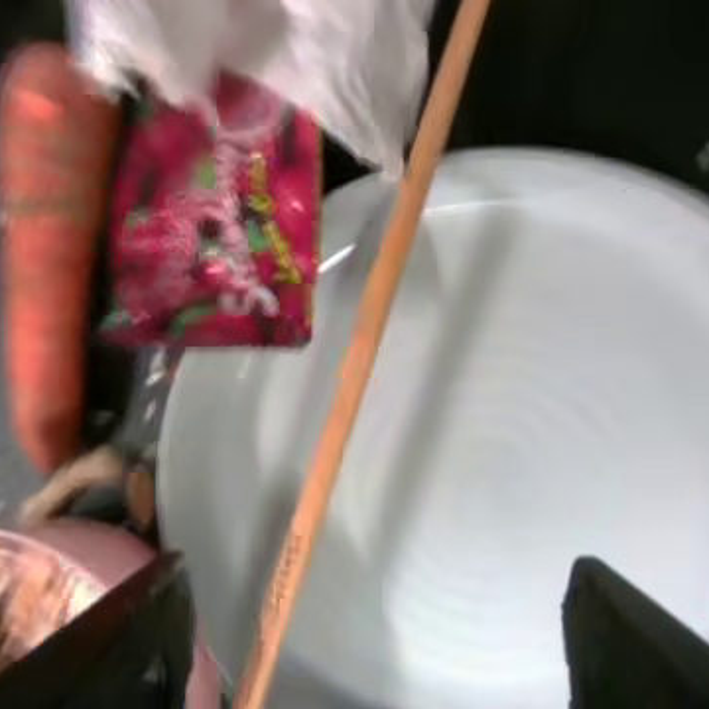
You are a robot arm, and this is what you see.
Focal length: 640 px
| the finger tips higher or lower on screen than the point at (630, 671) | Higher |
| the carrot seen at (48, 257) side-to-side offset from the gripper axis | Left by 9 cm |
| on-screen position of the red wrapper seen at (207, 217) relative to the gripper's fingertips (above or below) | Above |
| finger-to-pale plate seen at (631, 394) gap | 11 cm |
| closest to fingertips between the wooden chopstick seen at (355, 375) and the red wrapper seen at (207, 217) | The wooden chopstick |
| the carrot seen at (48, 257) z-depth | 19 cm |
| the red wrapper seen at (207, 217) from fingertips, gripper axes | Left by 4 cm, up by 3 cm, forward by 10 cm |
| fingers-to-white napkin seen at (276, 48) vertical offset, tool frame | Up by 7 cm |
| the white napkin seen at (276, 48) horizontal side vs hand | Left |
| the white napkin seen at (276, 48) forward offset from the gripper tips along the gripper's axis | 10 cm |
